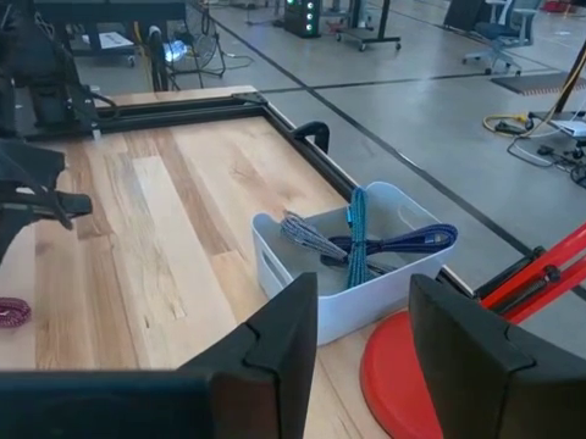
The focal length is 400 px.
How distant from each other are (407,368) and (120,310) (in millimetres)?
280

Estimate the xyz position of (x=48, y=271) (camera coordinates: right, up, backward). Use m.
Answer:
(-0.257, -0.055, -0.439)

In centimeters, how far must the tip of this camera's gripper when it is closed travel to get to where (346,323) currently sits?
27.8

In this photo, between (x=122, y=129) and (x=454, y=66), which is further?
(x=454, y=66)

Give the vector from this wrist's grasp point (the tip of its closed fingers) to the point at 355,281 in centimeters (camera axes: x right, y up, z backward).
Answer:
(4.8, -4.7, -31.3)

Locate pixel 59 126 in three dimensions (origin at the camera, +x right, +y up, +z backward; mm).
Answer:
(-367, 148, -657)

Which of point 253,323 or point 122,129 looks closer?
point 253,323

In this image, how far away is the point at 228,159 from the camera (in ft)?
2.13

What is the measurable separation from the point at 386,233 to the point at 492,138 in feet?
9.12

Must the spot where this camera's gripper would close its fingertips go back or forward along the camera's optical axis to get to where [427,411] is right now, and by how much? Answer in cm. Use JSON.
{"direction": "forward", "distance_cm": 20.4}

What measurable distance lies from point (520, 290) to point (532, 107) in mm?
3826

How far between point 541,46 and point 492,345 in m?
5.91

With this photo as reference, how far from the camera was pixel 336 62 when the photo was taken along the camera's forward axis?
3.94 meters

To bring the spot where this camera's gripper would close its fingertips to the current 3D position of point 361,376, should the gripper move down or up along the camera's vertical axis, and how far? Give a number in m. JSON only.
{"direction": "down", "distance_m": 0.123}

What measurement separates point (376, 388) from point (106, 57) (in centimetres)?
380.5

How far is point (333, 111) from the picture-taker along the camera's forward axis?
2.98m

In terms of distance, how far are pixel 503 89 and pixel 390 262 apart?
13.213 ft

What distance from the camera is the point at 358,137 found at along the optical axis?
8.769ft

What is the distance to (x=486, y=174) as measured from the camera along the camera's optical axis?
2395 millimetres

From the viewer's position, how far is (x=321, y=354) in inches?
14.82

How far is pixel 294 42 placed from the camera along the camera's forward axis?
4.42 metres

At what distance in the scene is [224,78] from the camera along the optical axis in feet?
10.97

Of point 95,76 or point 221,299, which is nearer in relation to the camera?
point 221,299

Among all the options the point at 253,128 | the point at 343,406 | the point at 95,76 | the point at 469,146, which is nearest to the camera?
the point at 343,406

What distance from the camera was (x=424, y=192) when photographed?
2189mm

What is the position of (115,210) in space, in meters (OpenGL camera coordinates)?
(-0.226, 0.012, -0.528)

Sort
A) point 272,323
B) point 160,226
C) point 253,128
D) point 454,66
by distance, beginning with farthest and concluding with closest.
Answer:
point 454,66 > point 253,128 > point 160,226 > point 272,323
